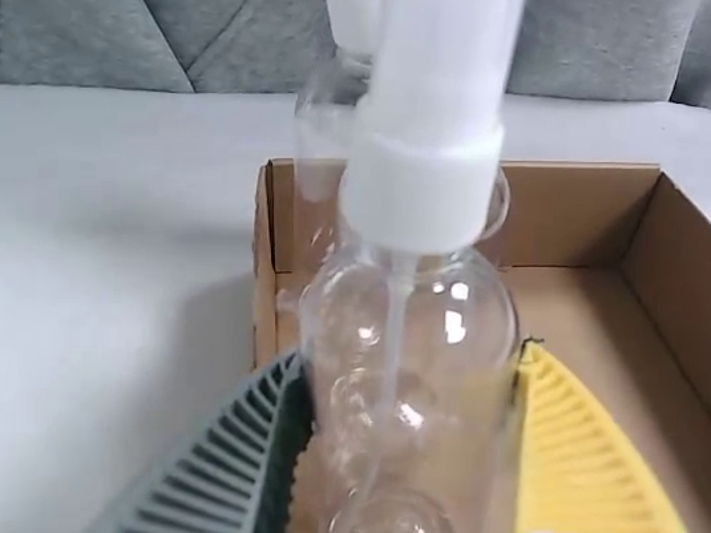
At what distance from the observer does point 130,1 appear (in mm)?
374

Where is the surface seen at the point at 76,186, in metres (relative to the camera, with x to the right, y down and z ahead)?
(-0.147, -0.042, 0.324)

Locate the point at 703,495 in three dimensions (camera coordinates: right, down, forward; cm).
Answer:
(11.6, 7.6, 19.6)

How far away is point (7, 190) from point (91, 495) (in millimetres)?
192

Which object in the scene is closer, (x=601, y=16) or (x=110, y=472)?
(x=110, y=472)

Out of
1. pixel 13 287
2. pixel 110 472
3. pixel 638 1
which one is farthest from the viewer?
pixel 638 1

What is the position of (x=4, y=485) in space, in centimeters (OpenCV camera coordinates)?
(-10.7, 6.7, 18.9)

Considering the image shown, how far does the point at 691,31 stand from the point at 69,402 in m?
0.40

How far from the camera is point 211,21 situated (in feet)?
1.28

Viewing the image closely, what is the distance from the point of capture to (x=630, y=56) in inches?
15.07

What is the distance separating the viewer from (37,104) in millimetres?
395

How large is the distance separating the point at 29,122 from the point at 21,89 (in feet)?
0.19

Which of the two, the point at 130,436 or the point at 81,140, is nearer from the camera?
the point at 130,436

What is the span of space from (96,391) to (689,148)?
36.1 centimetres

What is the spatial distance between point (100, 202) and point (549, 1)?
0.934 feet

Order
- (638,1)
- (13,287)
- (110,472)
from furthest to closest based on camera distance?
(638,1) > (13,287) > (110,472)

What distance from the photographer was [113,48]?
394mm

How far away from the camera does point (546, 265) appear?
27.9 centimetres

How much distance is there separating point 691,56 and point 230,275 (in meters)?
0.33

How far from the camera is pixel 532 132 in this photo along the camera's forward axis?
384mm

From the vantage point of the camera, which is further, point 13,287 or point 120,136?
point 120,136

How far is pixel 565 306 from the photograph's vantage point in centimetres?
26.3

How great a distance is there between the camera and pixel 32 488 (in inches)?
7.43
